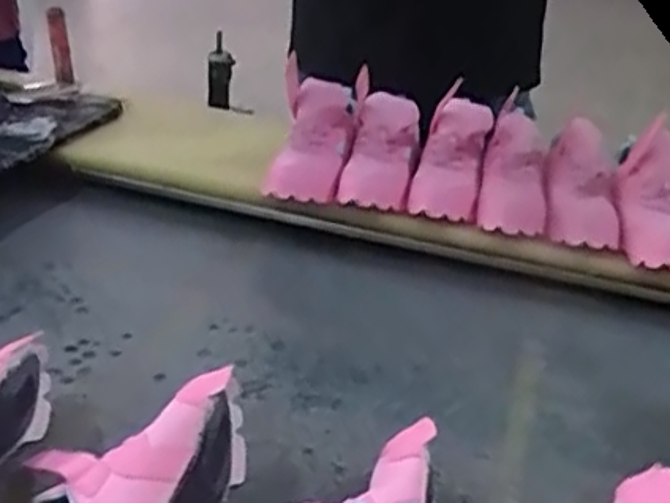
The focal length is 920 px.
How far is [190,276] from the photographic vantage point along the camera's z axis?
1.014 metres

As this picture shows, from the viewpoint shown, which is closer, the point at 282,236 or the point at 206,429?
the point at 206,429

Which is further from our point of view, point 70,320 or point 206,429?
point 70,320

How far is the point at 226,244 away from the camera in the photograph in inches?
43.38

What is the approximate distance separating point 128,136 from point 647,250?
2.262 ft

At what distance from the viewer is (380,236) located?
1.103 meters

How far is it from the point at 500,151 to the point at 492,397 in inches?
15.01

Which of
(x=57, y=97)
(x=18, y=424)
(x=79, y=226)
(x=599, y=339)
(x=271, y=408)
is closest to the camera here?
(x=18, y=424)

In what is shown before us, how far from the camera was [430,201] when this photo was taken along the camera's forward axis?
1.150m

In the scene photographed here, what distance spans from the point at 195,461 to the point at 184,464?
0.013 metres

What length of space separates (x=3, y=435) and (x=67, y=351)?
154 mm

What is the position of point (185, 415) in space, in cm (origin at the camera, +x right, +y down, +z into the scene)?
(-11.1, 12.2, 68.5)

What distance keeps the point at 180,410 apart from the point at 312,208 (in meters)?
0.454

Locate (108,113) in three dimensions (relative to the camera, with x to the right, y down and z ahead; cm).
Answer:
(-32.0, -19.5, 129.8)

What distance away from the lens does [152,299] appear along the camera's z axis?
95.9 centimetres

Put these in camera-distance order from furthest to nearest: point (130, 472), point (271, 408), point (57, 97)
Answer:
point (57, 97)
point (271, 408)
point (130, 472)

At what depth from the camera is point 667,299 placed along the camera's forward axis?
3.408ft

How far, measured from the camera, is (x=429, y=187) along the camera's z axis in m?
1.148

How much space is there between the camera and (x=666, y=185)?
1.097 m

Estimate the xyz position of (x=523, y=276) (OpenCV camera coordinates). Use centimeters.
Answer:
(22.3, 2.9, 108.8)

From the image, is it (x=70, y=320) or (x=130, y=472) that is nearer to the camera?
(x=130, y=472)

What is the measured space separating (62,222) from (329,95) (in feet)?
1.187

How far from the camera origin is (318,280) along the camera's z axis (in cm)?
105.3
